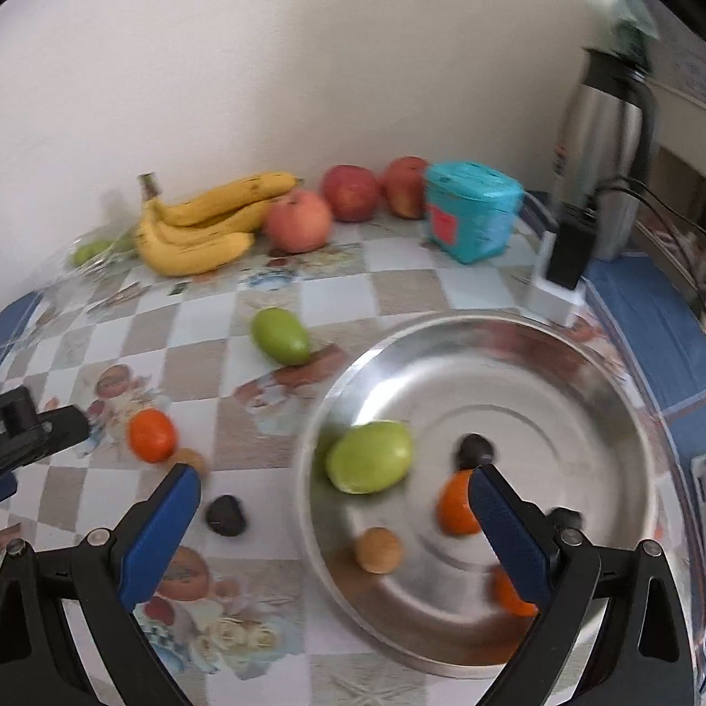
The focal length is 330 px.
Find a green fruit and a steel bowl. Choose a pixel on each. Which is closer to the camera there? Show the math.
Green fruit: at (371, 459), depth ≈ 17.7 cm
Steel bowl: at (500, 376), depth ≈ 22.9 cm
Depths: 17.7 < 22.9
Answer: green fruit
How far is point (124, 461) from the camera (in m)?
0.234
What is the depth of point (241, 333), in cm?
29.3
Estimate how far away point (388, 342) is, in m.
0.225
